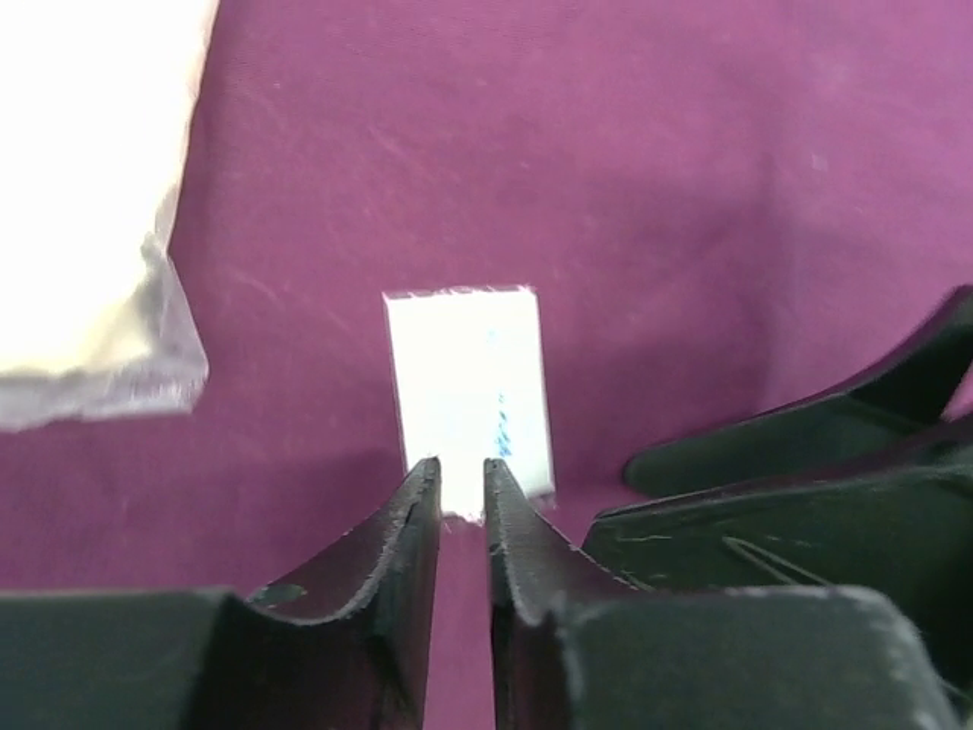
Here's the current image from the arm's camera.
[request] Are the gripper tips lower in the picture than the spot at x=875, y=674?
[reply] No
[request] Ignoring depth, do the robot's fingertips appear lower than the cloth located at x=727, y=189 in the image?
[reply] Yes
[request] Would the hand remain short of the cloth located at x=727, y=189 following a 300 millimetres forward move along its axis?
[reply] No
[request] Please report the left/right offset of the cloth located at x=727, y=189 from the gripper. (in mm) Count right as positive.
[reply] 96
